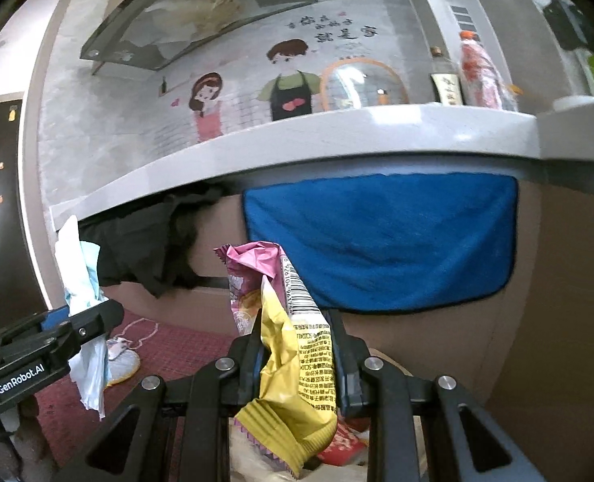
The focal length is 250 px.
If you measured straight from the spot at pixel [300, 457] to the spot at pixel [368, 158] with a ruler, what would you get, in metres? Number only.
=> 0.294
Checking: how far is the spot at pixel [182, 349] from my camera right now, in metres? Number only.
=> 0.393
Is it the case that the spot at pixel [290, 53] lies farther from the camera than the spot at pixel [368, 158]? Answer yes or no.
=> Yes.
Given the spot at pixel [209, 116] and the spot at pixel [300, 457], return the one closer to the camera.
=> spot at pixel [300, 457]
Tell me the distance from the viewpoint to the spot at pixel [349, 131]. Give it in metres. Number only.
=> 0.247
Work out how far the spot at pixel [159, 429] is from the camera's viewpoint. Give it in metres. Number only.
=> 0.049
